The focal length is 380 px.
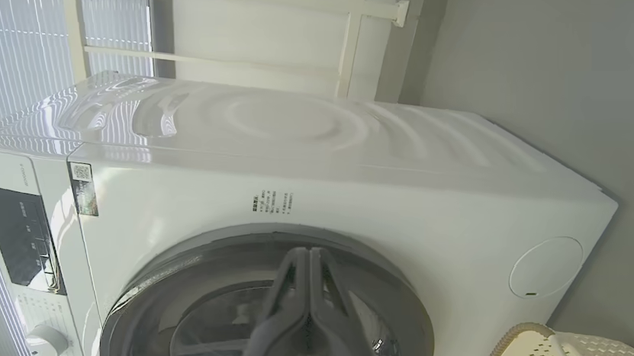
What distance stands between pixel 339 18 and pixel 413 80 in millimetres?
291

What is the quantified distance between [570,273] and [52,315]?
2.398 feet

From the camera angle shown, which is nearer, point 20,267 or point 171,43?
point 20,267

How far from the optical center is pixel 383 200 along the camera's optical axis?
0.445 m

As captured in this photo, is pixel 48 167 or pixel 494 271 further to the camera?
pixel 494 271

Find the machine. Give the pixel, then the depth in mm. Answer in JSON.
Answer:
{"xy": [345, 177], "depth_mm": 440}

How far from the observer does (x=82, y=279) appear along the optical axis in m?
0.457

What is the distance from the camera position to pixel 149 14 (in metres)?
1.094

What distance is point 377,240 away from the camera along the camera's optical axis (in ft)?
1.545

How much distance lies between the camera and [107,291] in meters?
0.465

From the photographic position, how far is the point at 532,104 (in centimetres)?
68.9

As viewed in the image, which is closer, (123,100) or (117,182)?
(117,182)

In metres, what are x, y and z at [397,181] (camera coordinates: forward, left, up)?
(0.452, -0.096, -0.004)

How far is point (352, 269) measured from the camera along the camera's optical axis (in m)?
0.432

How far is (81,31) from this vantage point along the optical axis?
1059mm

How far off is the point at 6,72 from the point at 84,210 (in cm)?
110.8

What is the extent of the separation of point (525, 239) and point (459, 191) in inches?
5.02

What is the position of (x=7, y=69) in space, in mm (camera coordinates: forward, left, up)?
(1142, 1004, 354)
